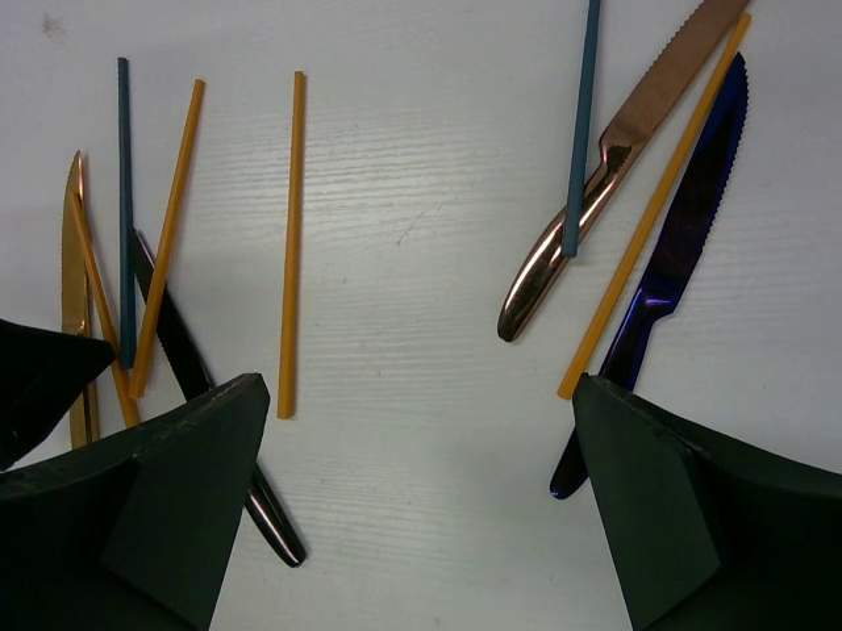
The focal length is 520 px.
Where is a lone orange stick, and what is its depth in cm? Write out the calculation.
Position in the image: (292, 237)
Edges: (286, 418), (302, 73)
Apparent size = sqrt((302 - 286)^2 + (418 - 73)^2) = 345 px
Physical size: about 18.6 cm
Distance from the camera = focal length * physical size / apparent size = 520 * 18.6 / 345 = 28.0 cm
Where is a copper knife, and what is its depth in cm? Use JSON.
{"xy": [619, 132], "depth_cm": 23.4}
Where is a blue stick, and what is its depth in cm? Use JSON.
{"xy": [582, 118], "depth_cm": 23.4}
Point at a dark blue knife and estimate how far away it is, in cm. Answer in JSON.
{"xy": [671, 251], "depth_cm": 23.0}
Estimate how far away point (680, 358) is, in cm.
23.1
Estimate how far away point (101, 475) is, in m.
0.076
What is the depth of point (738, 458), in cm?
8.2
